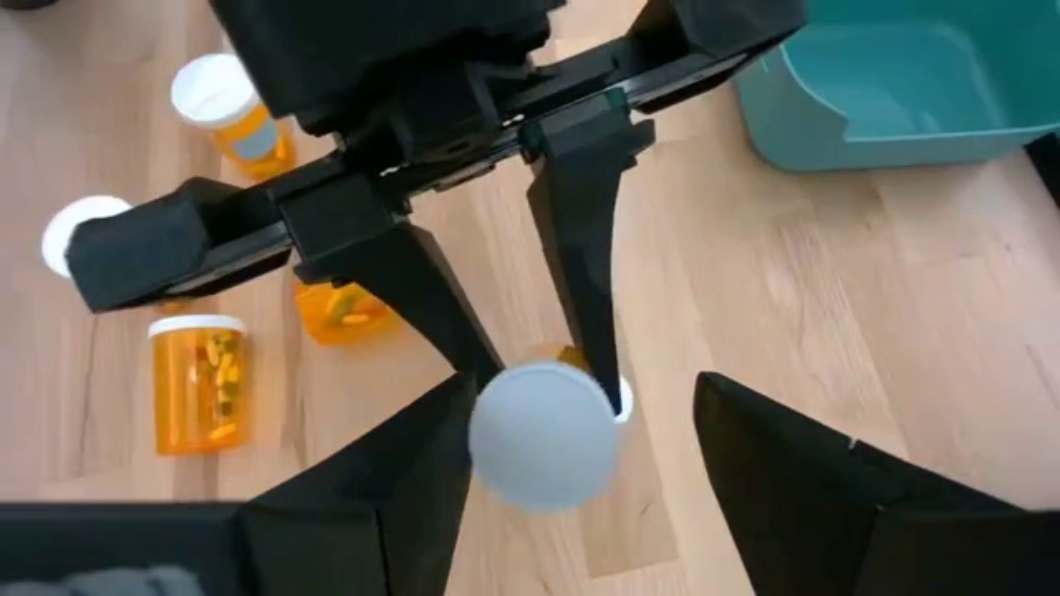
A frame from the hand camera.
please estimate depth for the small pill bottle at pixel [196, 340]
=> 0.273 metres
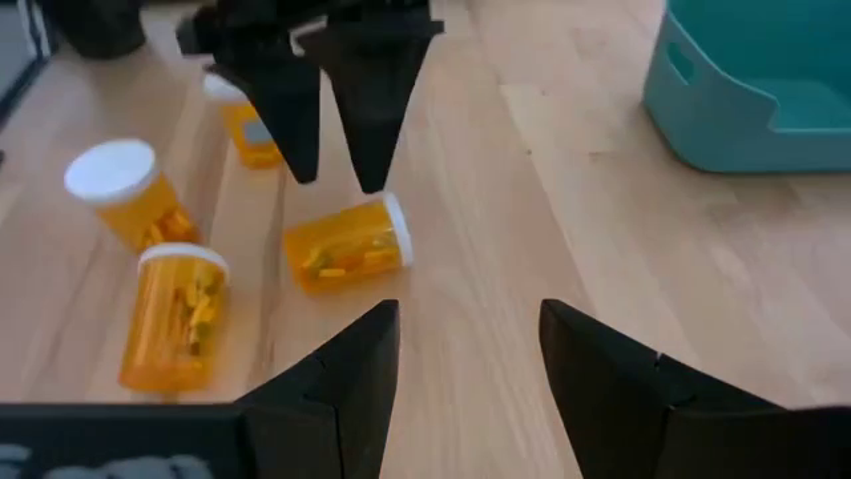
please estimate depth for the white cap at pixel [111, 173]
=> 0.227 metres
